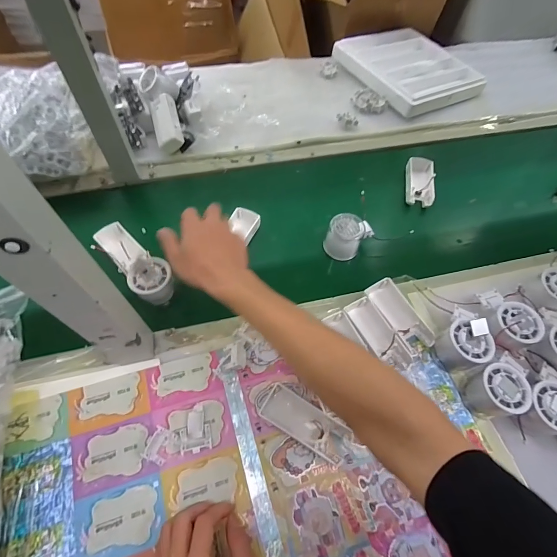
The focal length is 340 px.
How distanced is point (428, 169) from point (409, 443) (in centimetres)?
56.0

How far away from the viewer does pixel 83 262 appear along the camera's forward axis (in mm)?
279

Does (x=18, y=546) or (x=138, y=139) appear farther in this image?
(x=138, y=139)

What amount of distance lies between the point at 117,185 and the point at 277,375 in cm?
44.4

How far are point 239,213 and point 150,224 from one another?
0.757ft

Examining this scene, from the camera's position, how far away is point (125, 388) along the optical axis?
41.8 centimetres

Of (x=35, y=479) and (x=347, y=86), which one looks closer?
(x=35, y=479)

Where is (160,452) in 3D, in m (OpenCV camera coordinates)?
(-0.136, 0.201, 0.387)

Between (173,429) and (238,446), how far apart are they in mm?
80

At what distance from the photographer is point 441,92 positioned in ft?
2.421

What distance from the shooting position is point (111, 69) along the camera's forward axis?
25.22 inches

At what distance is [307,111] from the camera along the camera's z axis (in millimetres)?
731

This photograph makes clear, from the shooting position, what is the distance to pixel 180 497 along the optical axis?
372 mm

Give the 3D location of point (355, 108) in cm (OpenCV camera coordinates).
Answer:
(16.6, -36.5, 72.1)

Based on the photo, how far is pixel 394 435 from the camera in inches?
10.43

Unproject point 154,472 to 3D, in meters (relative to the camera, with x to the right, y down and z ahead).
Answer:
(-0.141, 0.220, 0.380)

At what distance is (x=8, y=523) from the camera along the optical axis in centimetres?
34.8

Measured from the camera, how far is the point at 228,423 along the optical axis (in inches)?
16.17

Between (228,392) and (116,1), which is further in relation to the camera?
(116,1)

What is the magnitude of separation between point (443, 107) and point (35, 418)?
919mm

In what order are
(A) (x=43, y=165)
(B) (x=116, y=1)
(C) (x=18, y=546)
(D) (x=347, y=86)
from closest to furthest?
(C) (x=18, y=546) → (A) (x=43, y=165) → (D) (x=347, y=86) → (B) (x=116, y=1)

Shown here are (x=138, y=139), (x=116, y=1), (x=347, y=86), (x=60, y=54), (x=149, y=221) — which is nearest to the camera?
(x=60, y=54)

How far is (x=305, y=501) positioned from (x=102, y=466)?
233mm
